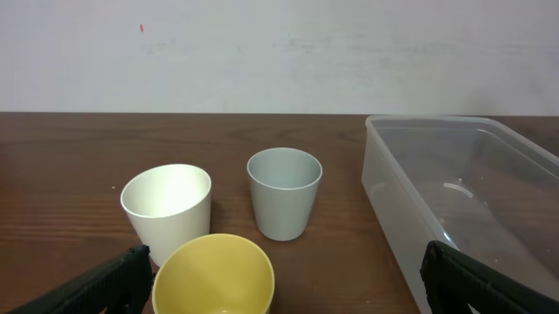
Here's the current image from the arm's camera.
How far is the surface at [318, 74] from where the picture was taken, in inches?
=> 22.0 inches
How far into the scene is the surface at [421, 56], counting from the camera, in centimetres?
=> 54.8 centimetres
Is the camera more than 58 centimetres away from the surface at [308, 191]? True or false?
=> false
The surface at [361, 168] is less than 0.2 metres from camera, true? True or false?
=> false
